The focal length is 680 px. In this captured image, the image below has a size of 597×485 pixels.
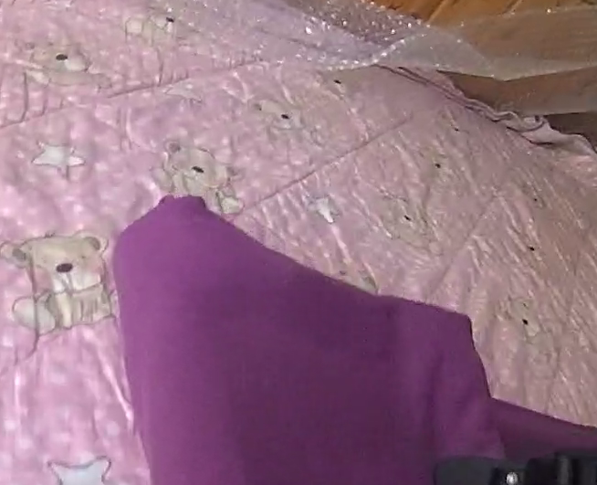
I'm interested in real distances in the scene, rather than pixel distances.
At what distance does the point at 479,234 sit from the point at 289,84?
0.203 meters

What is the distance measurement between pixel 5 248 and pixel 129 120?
146 millimetres

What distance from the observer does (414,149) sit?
2.030 feet

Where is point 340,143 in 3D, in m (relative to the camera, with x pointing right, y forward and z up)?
(0.033, 0.535, 0.078)

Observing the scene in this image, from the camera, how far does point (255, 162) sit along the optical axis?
0.444 m

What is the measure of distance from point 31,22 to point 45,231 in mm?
204

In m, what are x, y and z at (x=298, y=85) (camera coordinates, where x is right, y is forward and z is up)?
(0.000, 0.578, 0.136)

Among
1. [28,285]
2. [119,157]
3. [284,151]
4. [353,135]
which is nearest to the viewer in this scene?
[28,285]

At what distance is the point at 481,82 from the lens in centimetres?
81.7

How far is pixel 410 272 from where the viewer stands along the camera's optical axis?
1.491ft

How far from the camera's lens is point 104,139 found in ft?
1.230

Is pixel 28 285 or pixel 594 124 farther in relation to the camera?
pixel 594 124

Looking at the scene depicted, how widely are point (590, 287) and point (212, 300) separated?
1.659 feet

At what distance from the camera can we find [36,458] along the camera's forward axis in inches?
8.59

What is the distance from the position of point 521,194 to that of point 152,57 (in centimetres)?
42.2

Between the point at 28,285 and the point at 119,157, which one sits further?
the point at 119,157

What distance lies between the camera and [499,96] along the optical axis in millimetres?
846

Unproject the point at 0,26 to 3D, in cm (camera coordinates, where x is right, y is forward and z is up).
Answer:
(-19.2, 40.6, 15.1)

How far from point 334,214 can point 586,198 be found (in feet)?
1.841

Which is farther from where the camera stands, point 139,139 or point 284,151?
point 284,151

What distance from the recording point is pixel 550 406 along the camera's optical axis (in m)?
0.439

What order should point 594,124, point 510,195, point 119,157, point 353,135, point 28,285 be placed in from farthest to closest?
point 594,124, point 510,195, point 353,135, point 119,157, point 28,285

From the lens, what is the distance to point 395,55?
0.629m
